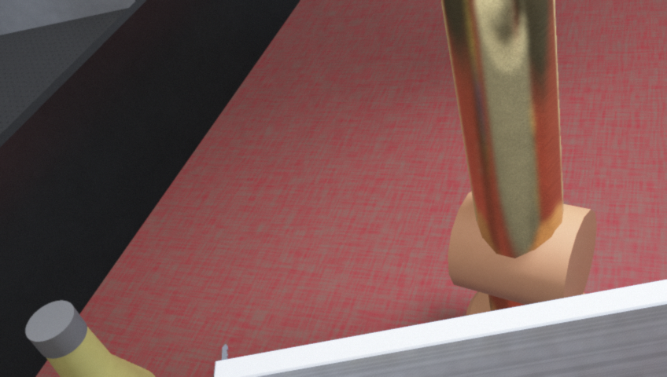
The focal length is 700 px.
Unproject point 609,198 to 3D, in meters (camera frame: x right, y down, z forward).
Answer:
(0.273, 0.010, 0.694)

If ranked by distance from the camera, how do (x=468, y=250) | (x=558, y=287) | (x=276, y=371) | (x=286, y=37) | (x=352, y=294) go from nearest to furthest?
(x=276, y=371)
(x=558, y=287)
(x=468, y=250)
(x=352, y=294)
(x=286, y=37)

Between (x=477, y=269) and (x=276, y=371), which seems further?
(x=477, y=269)

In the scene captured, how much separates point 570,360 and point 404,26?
76.4cm

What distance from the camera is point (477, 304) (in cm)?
59.3

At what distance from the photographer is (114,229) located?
99.2cm

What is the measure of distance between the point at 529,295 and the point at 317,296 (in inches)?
9.95

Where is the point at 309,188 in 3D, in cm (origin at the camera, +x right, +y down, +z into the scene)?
(-2.8, 0.0, 81.6)

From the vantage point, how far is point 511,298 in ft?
1.664

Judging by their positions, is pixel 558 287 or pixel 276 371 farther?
pixel 558 287

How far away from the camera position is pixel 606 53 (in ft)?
2.872

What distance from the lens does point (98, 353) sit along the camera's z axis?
433 millimetres

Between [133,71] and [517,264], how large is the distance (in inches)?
27.85

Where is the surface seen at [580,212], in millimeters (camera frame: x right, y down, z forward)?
(172, 17, 488)

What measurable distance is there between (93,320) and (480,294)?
0.405m

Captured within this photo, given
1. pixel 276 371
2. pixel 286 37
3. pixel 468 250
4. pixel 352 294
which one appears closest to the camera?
pixel 276 371

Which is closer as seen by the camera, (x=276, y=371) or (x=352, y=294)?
(x=276, y=371)

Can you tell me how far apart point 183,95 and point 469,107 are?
0.788 meters

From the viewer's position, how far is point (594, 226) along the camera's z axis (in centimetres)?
51.5

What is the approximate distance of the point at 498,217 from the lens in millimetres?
466

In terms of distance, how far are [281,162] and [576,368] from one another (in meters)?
0.553

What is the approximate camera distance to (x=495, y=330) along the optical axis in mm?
341

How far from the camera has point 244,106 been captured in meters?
0.985
